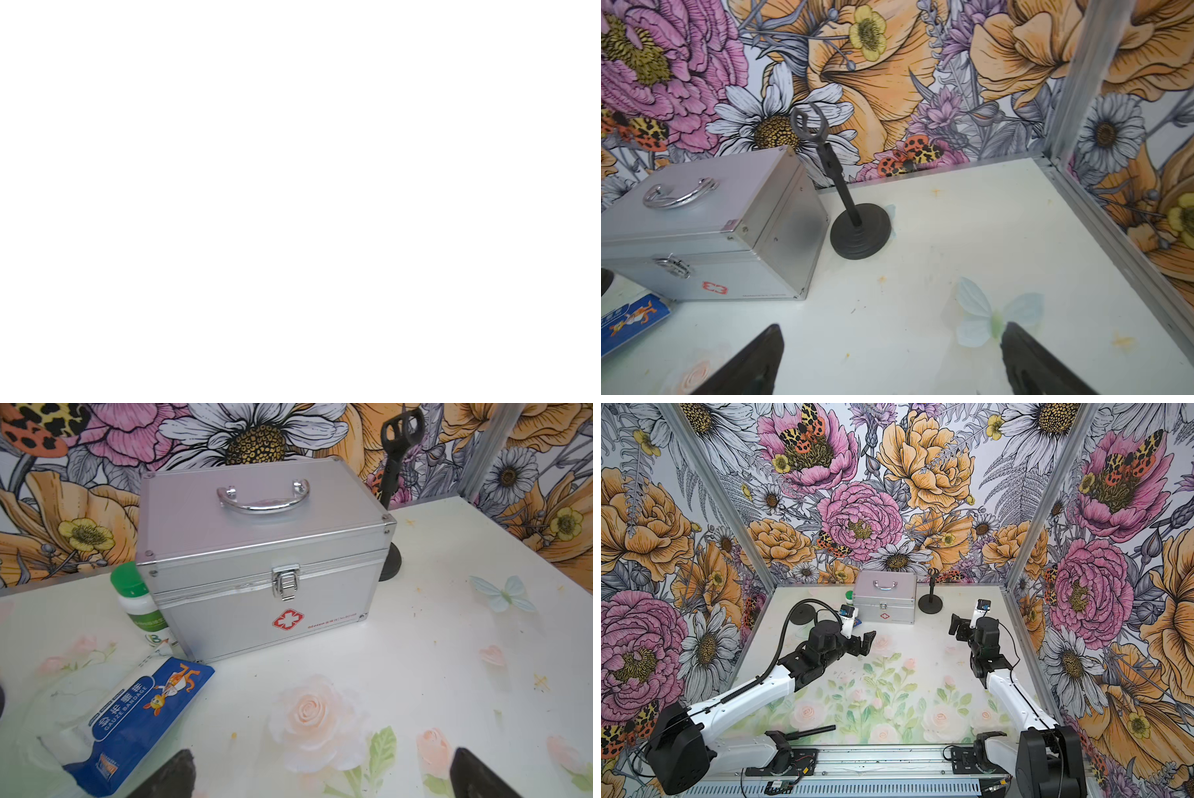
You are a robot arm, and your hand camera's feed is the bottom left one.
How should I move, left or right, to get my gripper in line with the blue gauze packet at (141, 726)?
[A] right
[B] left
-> [B]
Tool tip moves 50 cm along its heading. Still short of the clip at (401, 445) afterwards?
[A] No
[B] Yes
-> [A]
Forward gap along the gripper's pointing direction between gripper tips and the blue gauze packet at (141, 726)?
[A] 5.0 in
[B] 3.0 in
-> [A]
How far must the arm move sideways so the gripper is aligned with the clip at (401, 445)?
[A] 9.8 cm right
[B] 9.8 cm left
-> [A]
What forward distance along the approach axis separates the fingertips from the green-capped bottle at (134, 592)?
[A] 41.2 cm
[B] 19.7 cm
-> [B]
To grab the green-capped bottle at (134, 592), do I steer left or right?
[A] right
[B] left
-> [B]
